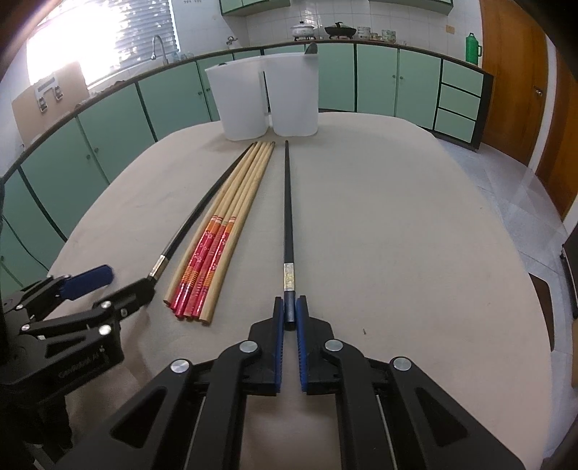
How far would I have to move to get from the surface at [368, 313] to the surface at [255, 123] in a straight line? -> 11.2 inches
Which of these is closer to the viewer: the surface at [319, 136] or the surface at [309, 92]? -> The surface at [309, 92]
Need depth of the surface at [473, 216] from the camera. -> 6.3 inches
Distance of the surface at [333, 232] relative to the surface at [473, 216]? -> 5.8 inches
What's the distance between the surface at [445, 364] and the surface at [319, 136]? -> 11.7 inches
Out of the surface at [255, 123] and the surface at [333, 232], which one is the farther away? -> The surface at [255, 123]
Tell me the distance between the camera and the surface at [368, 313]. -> 4.7 inches
